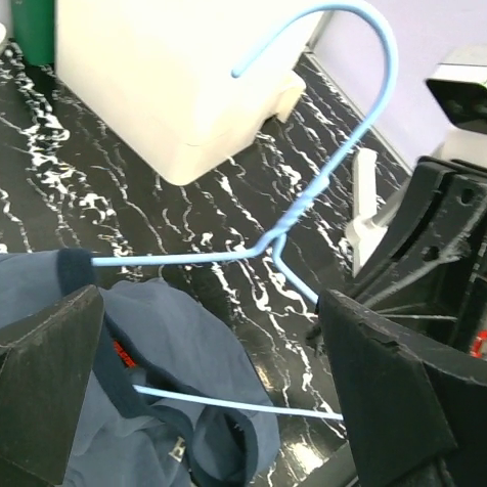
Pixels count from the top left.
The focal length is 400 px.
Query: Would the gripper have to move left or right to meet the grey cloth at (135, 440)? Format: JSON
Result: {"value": "left"}
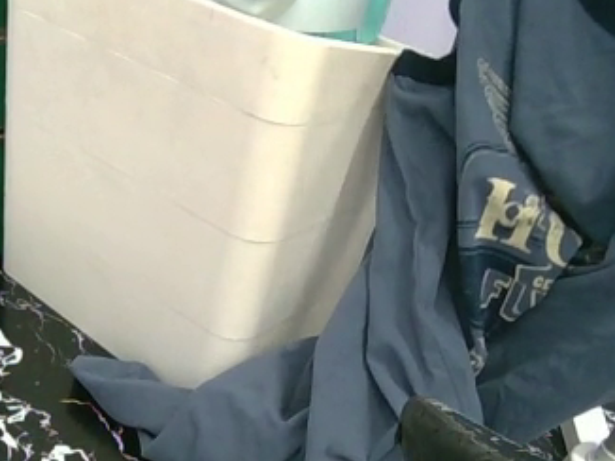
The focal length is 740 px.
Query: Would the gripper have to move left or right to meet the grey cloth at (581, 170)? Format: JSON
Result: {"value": "right"}
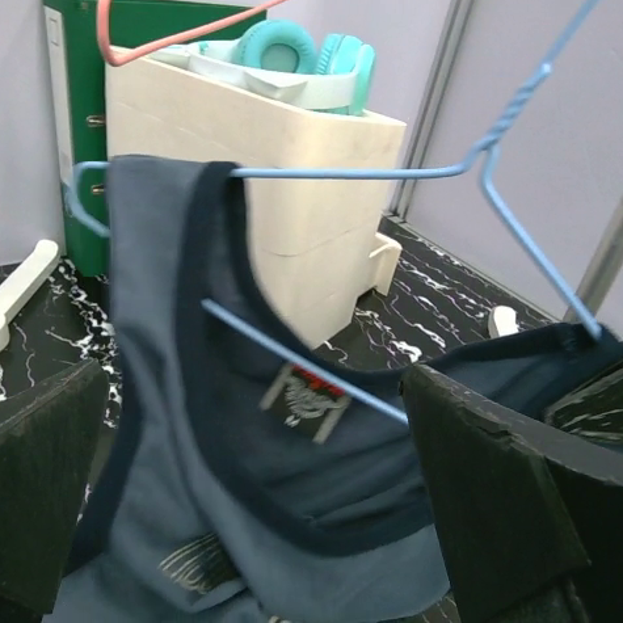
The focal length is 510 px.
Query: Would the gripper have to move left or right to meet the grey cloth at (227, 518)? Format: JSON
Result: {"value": "left"}
